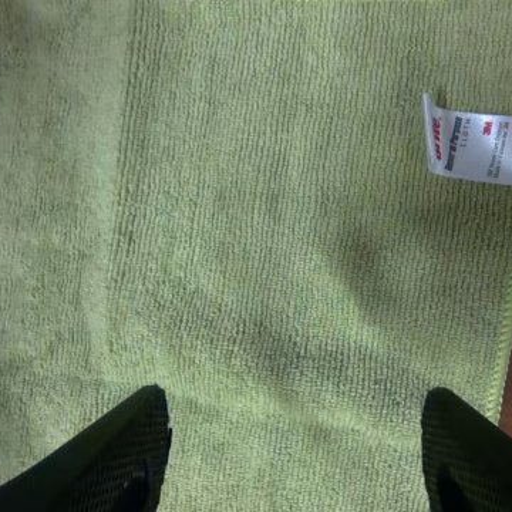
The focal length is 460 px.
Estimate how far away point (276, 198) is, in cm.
16.3
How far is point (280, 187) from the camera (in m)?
0.163
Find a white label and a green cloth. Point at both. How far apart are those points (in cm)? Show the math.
White label: at (477, 142), depth: about 15.0 cm
Green cloth: at (148, 211), depth: about 17.2 cm
Difference across the image: about 11.6 cm
Depth difference = 17.2 - 15.0 = 2.2 cm
Distance = sqrt(difference across the image^2 + depth difference^2) = sqrt(11.6^2 + 2.2^2) = 11.8 cm
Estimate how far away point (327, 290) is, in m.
0.161
